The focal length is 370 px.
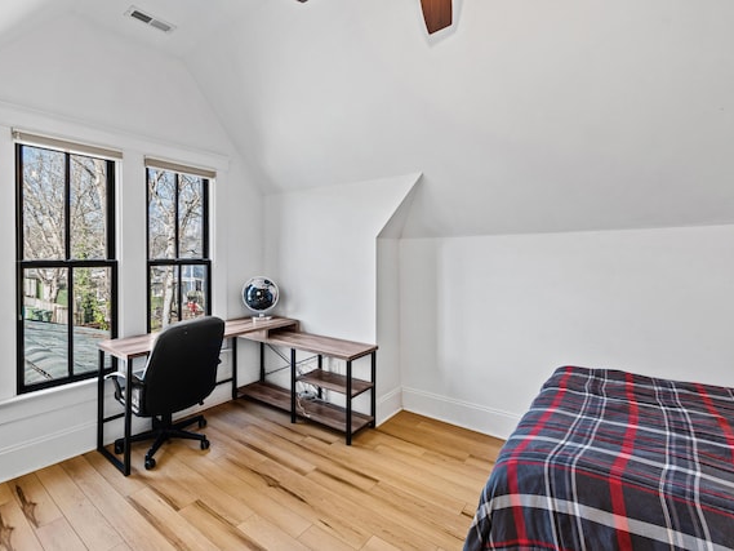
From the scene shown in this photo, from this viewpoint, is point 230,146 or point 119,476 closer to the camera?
point 119,476

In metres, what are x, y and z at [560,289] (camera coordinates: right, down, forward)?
(1.34, 0.10, 2.63)

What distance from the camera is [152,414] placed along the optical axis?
2262 mm

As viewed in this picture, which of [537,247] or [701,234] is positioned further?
[537,247]

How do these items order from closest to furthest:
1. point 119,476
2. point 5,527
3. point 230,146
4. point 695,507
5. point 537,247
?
point 695,507 → point 5,527 → point 119,476 → point 537,247 → point 230,146

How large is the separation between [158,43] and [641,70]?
307 cm

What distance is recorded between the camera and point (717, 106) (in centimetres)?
180

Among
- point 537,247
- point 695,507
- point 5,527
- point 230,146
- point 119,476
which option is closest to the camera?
point 695,507

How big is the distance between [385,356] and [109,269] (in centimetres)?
223

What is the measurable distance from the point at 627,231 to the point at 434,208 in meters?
1.25

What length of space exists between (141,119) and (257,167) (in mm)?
1009

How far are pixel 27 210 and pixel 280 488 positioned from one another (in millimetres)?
2344

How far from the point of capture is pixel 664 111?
6.19ft

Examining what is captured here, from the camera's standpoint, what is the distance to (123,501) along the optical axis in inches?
78.6

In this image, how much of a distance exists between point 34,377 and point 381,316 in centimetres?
242

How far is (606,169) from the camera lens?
219 centimetres

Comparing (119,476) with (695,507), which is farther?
(119,476)

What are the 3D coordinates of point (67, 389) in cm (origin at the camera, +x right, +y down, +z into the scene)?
(-200, 76, 239)

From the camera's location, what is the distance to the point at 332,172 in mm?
3113

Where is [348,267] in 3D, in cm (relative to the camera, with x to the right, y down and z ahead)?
(-16, -6, 315)

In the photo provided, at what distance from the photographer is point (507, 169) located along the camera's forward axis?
7.99ft

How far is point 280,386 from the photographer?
3559mm

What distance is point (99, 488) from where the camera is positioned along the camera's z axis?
2102 mm
